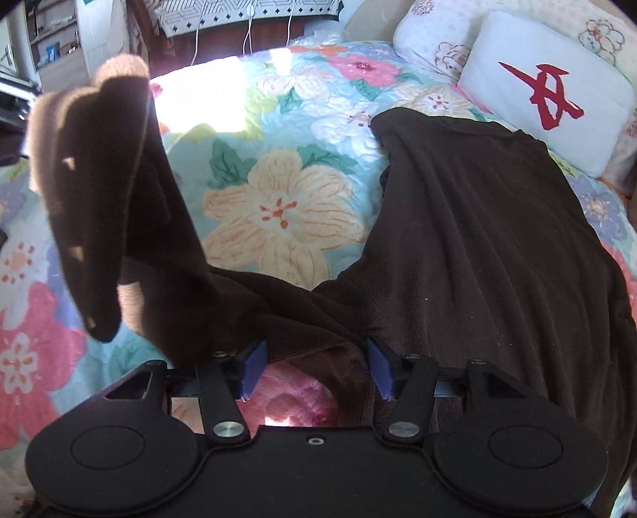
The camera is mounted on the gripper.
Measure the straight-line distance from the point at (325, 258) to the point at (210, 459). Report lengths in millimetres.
184 millimetres

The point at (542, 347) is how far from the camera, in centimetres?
17.7 centimetres

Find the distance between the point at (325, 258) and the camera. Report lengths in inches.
8.8 inches

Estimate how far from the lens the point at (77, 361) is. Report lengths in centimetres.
15.8 centimetres

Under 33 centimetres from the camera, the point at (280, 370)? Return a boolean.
true

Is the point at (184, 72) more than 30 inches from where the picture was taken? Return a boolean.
false

